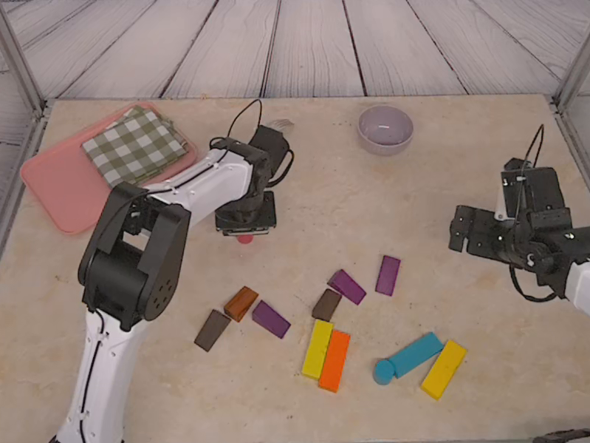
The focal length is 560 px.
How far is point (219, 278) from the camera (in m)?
0.964
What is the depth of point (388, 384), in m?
0.844
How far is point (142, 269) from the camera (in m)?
0.577
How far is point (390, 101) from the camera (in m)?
1.248
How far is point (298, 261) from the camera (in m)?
0.988
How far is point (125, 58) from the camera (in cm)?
119.1
